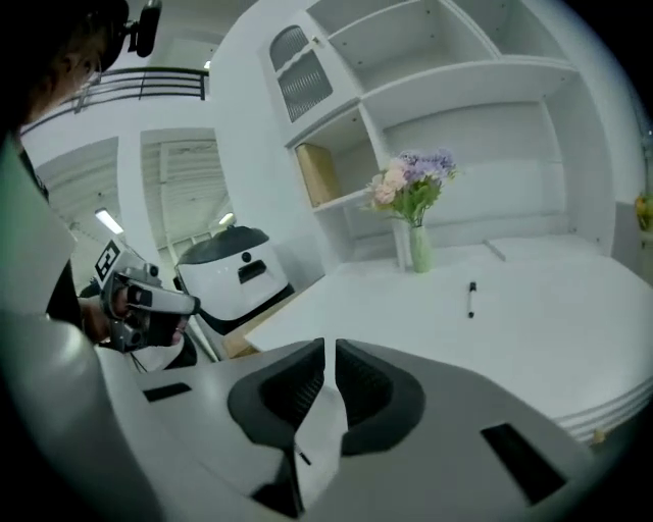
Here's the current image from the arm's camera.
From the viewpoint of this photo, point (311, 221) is 56 cm away.
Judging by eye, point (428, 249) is 37 cm from the camera.
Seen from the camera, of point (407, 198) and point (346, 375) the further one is point (407, 198).
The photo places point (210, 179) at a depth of 252 cm.
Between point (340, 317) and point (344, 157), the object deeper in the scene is point (344, 157).
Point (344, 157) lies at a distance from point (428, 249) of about 55 cm.
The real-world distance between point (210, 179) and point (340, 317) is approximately 381 cm.
